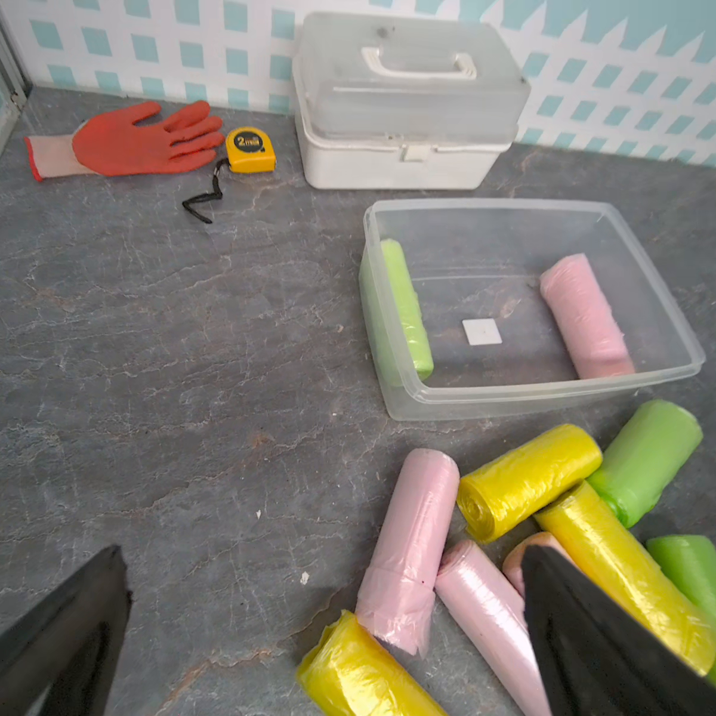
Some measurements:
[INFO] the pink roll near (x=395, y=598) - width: 0.048 m
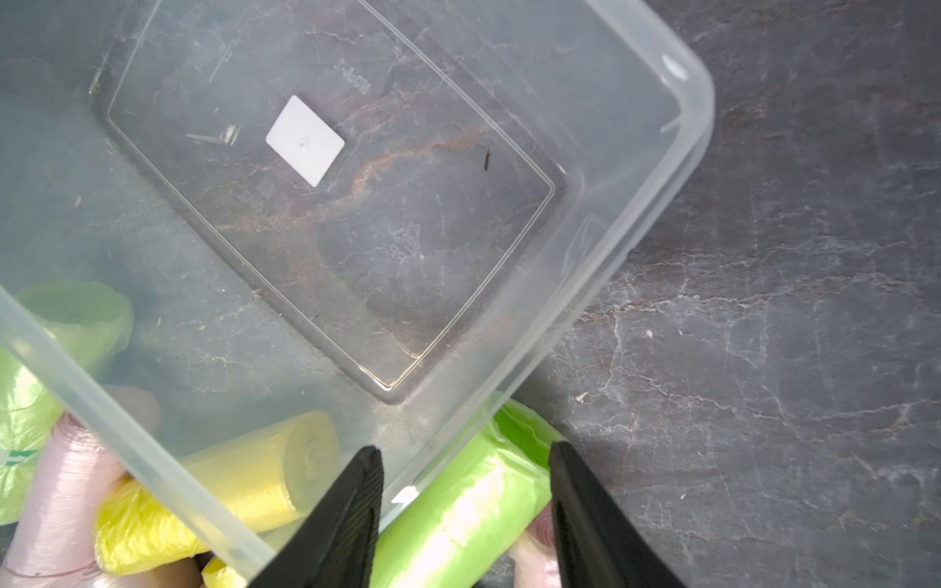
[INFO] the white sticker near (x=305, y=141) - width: 0.041 m
